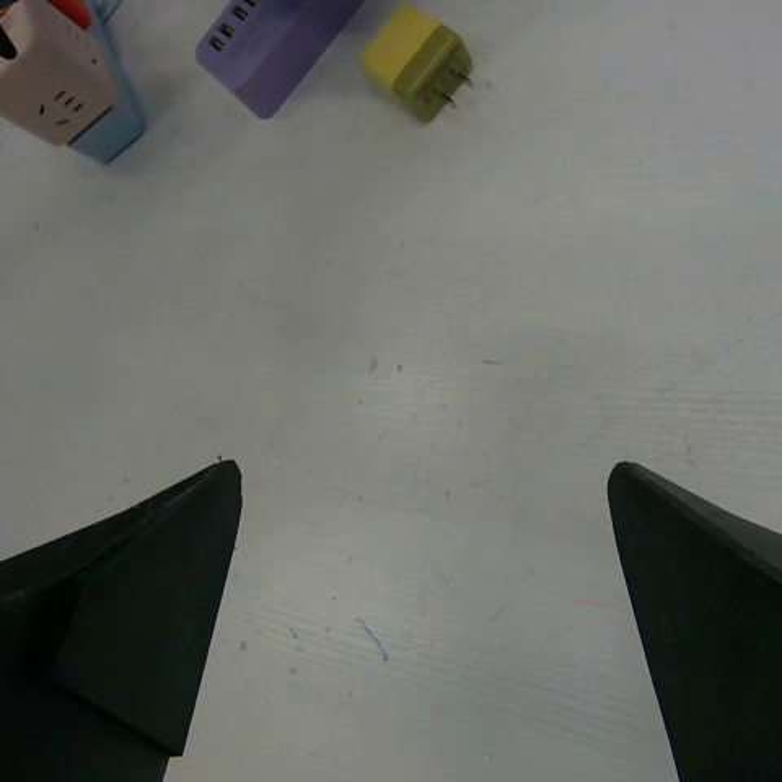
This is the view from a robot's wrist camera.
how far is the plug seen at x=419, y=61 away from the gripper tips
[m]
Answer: 0.249 m.
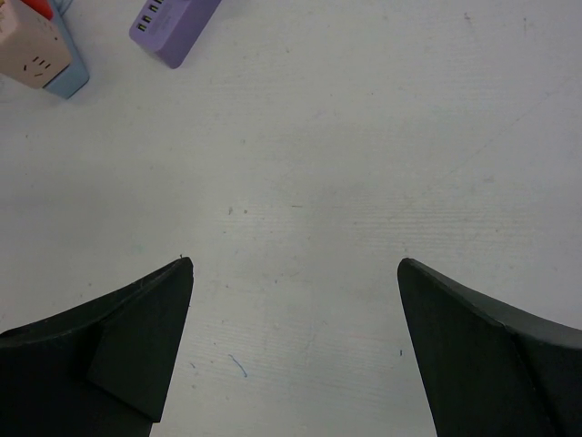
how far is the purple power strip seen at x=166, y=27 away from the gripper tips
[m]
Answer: 0.302 m.
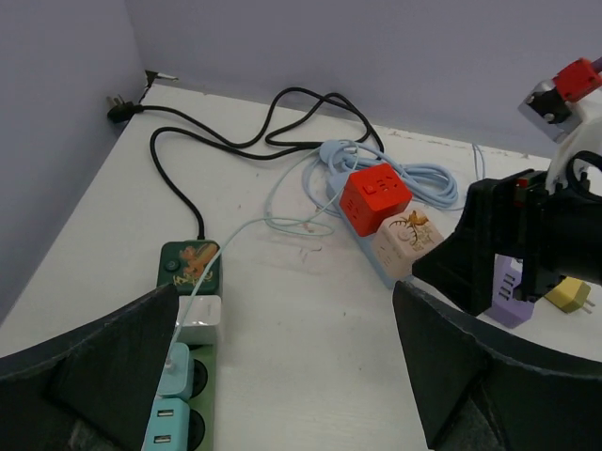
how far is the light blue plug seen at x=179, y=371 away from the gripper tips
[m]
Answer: 0.209 m.
